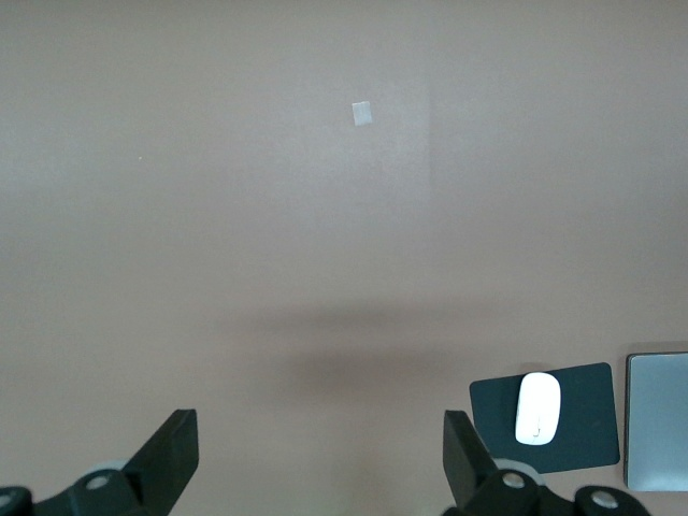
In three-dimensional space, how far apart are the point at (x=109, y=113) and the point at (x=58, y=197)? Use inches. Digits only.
5.8
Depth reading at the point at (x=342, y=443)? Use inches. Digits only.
25.4
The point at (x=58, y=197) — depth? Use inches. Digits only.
24.2
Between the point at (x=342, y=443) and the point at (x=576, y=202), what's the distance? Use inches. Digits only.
19.5
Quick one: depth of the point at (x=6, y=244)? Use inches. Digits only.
24.8
